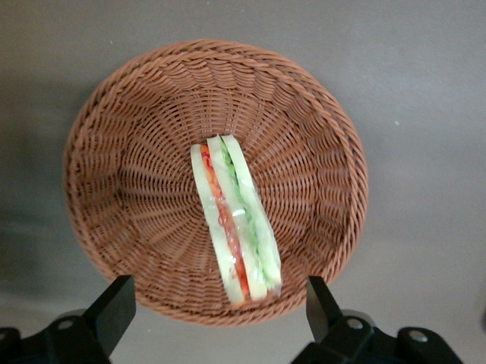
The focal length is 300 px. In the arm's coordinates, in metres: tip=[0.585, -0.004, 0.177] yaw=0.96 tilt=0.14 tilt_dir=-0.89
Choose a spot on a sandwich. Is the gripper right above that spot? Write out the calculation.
Sandwich: pixel (240, 229)
Going straight down, the gripper lands at: (234, 212)
Gap right in the image ≈ 0.006 m
Gap up in the image ≈ -0.012 m
Image right, in the arm's axes = (cos(yaw), sin(yaw)) = (cos(0.96), sin(0.96)) = (0.574, 0.819)
Image up, in the arm's axes = (-sin(yaw), cos(yaw)) = (-0.819, 0.574)
Move = gap right * image right + gap up * image up = 0.006 * (0.574, 0.819) + (-0.012) * (-0.819, 0.574) = (0.013, -0.002) m
New position = tip + move = (0.585, -0.004) + (0.013, -0.002) = (0.598, -0.006) m
Length of the move = sqrt(0.013^2 + (-0.002)^2) = 0.013 m
Lined up (within 0.02 m)? 0.013 < 0.02, so yes
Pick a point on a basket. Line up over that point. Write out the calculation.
Basket: pixel (186, 92)
Going straight down, the gripper lands at: (234, 212)
Gap right in the image ≈ -0.050 m
Gap up in the image ≈ 0.101 m
Image right, in the arm's axes = (cos(yaw), sin(yaw)) = (cos(0.96), sin(0.96)) = (0.574, 0.819)
Image up, in the arm's axes = (-sin(yaw), cos(yaw)) = (-0.819, 0.574)
Move = gap right * image right + gap up * image up = -0.050 * (0.574, 0.819) + 0.101 * (-0.819, 0.574) = (-0.111, 0.017) m
New position = tip + move = (0.585, -0.004) + (-0.111, 0.017) = (0.474, 0.013) m
Length of the move = sqrt((-0.111)^2 + 0.017^2) = 0.112 m
Lined up to begin with (within 0.02 m)? 0.112 >= 0.02, so no
